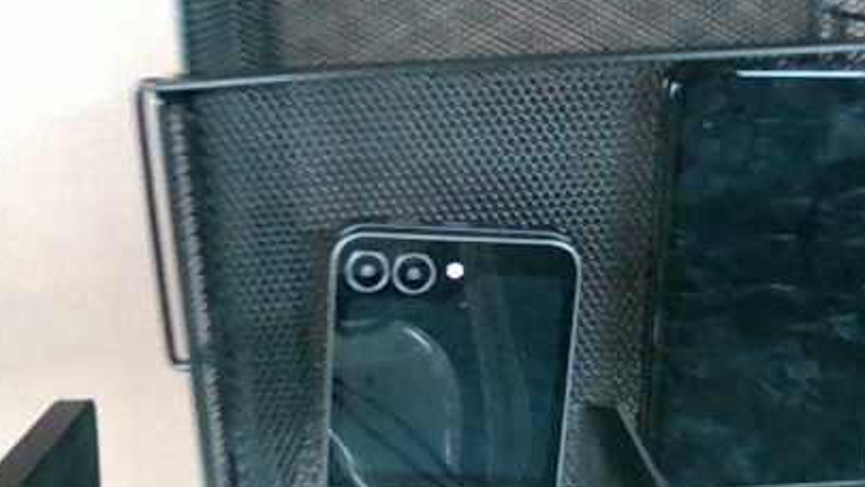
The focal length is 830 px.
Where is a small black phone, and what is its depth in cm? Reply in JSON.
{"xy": [449, 315], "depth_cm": 24.4}
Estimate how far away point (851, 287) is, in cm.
23.8
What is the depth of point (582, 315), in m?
0.25
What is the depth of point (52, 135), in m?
0.38
